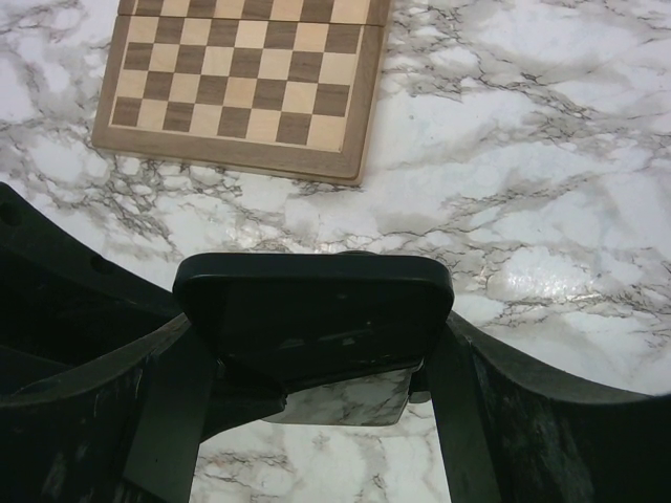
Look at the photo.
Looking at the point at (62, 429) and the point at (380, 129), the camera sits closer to the point at (62, 429).
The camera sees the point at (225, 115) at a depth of 0.397 m.
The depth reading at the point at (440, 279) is 0.101 m.
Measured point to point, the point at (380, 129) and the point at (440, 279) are 0.314 m apart.
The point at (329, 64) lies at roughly 0.378 m from the camera.
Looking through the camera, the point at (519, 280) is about 0.352 m away.
